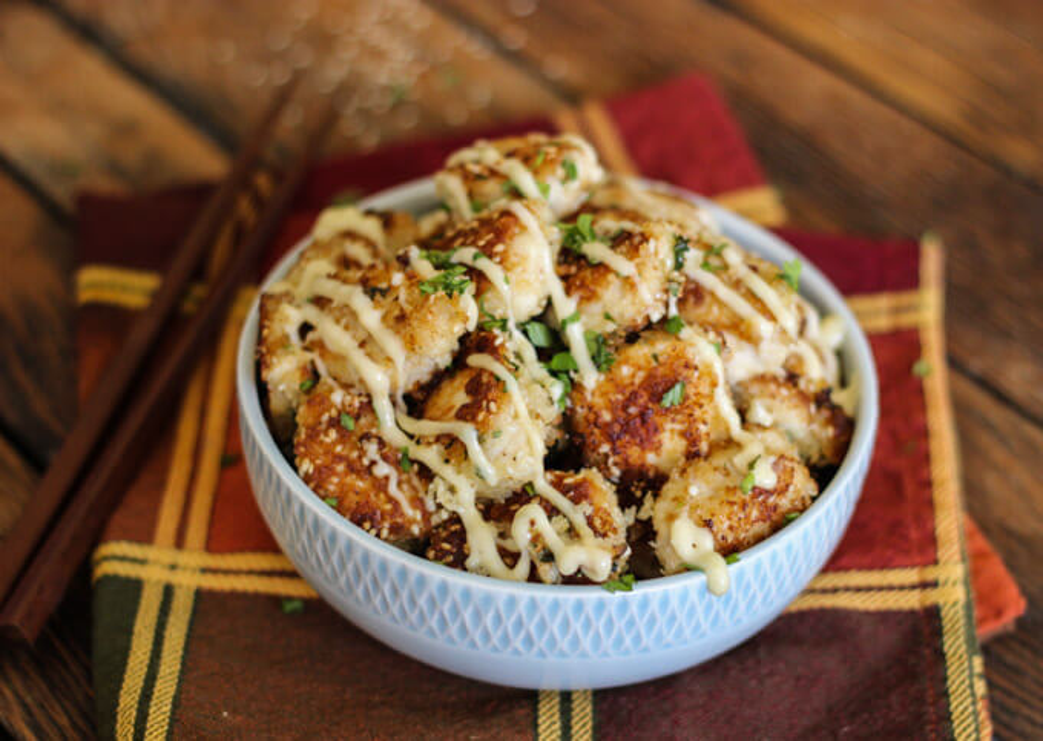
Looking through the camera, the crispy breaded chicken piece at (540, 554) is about 0.350 m away.
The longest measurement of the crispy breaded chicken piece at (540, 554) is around 0.044 m.
